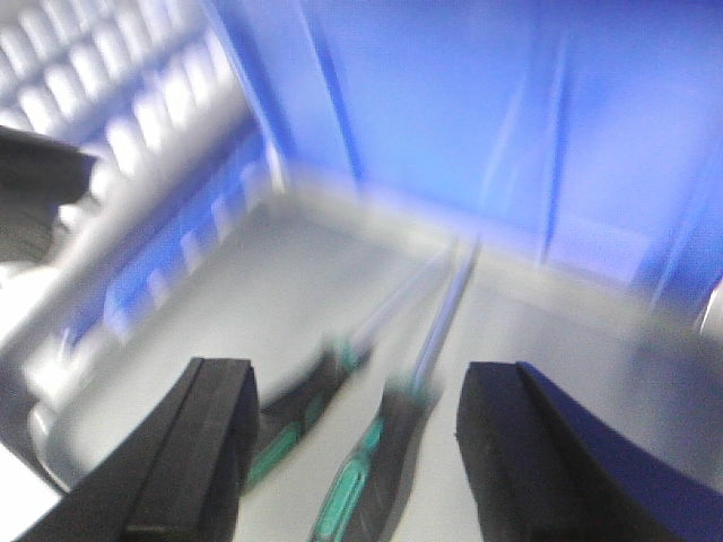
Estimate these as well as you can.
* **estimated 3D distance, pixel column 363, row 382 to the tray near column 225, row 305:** 12.4 centimetres
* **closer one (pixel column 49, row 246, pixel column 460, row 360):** pixel column 49, row 246
